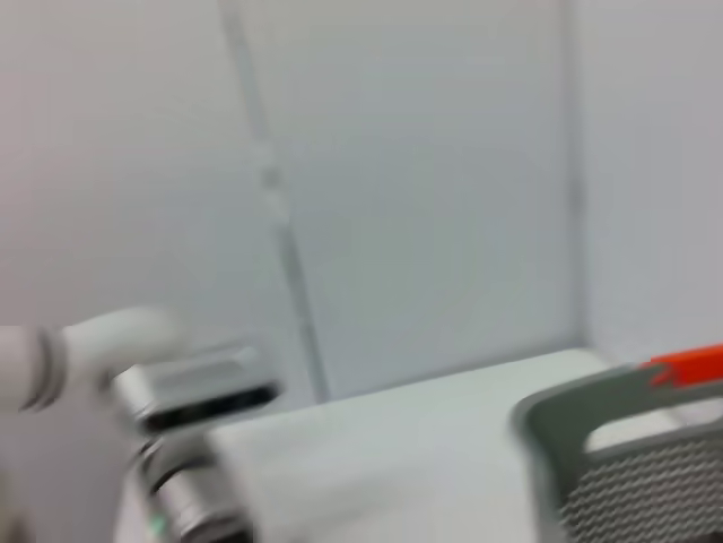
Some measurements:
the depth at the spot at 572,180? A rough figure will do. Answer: 81 cm
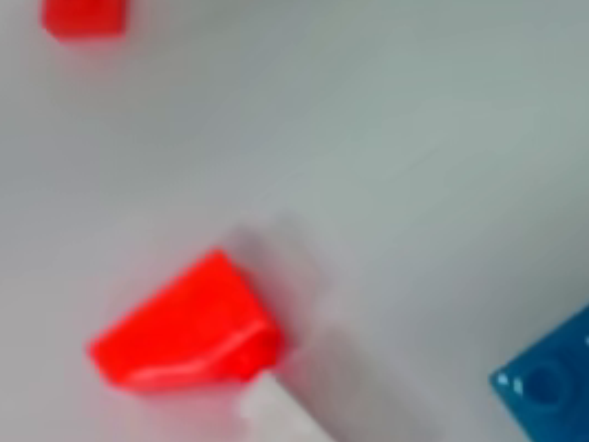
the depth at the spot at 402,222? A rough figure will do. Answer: 27 cm
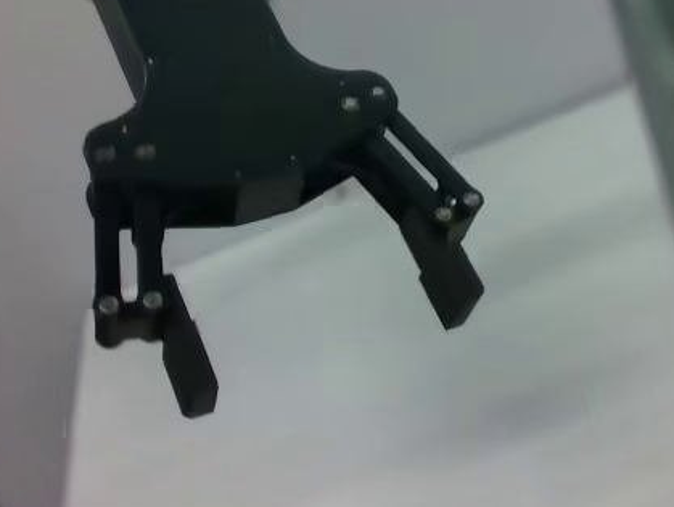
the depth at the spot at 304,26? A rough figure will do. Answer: 79 cm
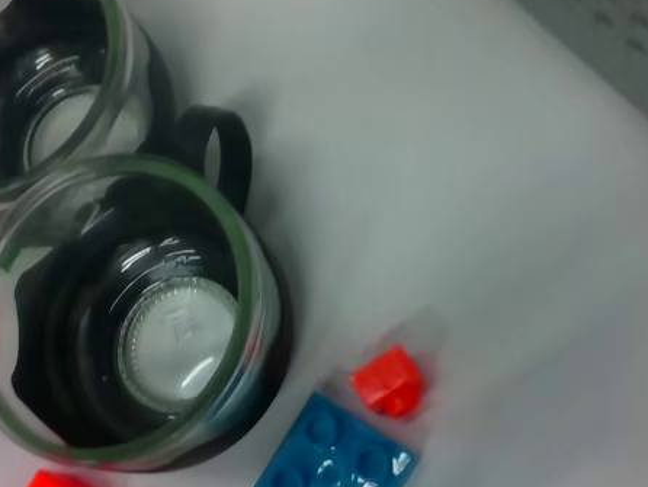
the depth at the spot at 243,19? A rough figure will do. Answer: 28 cm
